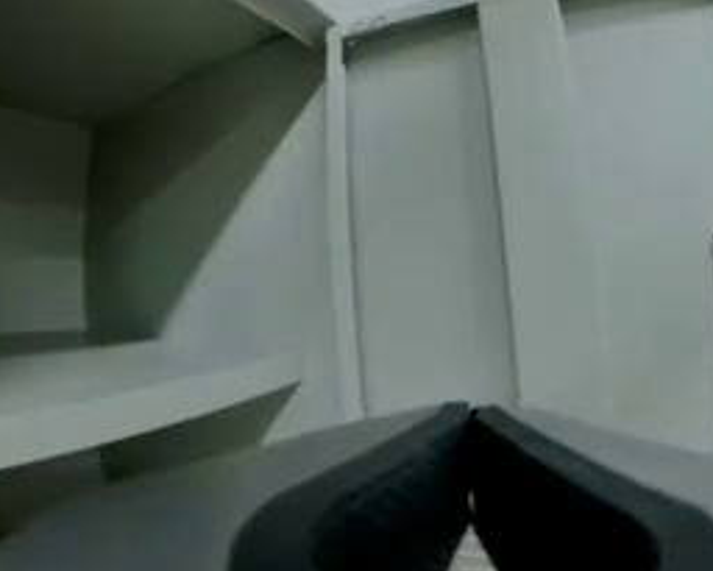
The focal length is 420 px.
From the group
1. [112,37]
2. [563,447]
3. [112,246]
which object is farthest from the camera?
[112,246]

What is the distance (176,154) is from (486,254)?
0.968 feet

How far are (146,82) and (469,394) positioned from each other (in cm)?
38.3

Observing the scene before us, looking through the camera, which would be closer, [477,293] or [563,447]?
[563,447]

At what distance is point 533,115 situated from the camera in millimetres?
184

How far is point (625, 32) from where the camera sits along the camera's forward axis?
0.158m

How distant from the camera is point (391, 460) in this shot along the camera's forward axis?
3.34 inches

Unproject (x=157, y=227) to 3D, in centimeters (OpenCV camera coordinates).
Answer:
(-18.3, -4.8, 38.8)

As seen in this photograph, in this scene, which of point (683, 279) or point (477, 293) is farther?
point (477, 293)

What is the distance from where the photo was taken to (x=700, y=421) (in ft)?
0.529

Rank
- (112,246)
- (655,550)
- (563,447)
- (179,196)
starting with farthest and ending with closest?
(112,246) → (179,196) → (563,447) → (655,550)

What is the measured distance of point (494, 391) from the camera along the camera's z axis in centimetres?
21.7

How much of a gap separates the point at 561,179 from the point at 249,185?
0.224m

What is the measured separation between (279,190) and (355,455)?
238 millimetres

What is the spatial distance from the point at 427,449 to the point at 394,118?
0.649ft

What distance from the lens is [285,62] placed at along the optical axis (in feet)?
0.950

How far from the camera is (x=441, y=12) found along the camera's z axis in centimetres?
21.1

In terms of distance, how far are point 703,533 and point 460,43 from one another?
24.5cm

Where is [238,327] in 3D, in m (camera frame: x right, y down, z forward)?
(-0.088, 0.032, 0.327)

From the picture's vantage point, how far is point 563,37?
171 millimetres

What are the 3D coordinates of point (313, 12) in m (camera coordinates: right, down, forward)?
(-0.034, -0.161, 0.226)

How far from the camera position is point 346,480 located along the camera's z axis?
78mm
